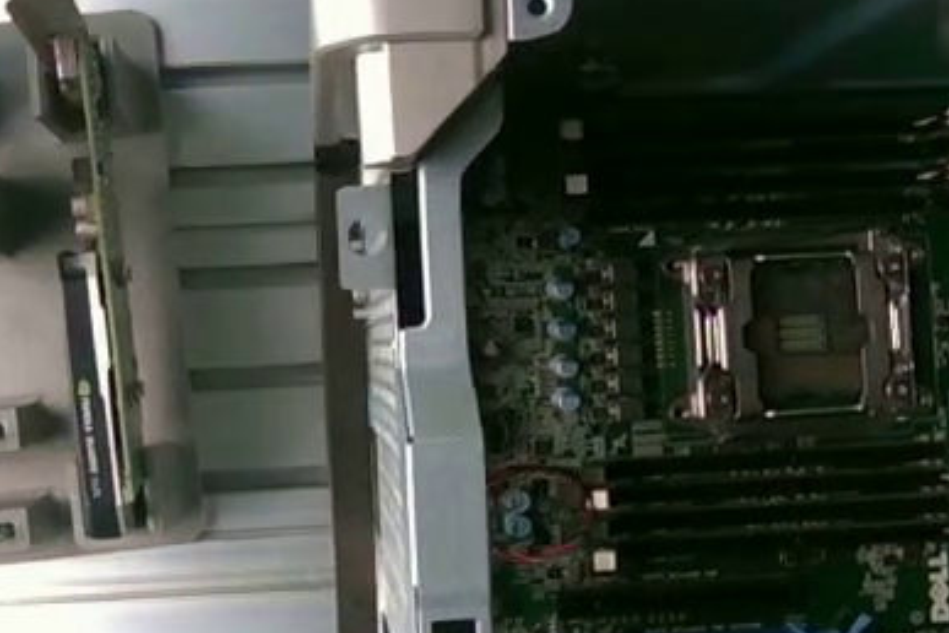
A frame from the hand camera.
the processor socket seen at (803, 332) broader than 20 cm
No
